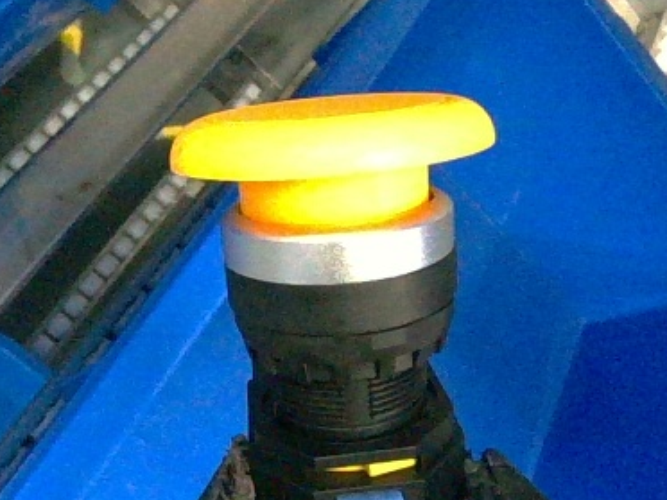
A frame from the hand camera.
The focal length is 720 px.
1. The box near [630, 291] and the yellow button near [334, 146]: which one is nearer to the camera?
The yellow button.
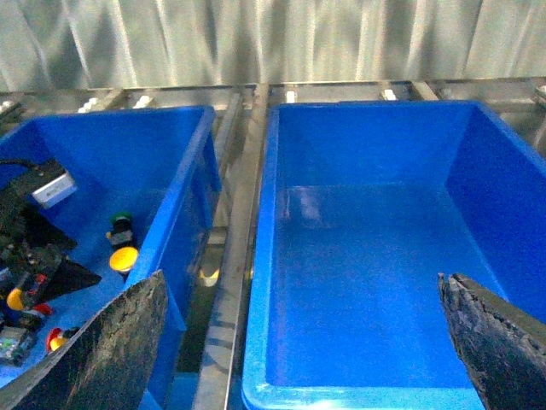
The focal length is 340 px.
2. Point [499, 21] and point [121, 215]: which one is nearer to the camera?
Point [121, 215].
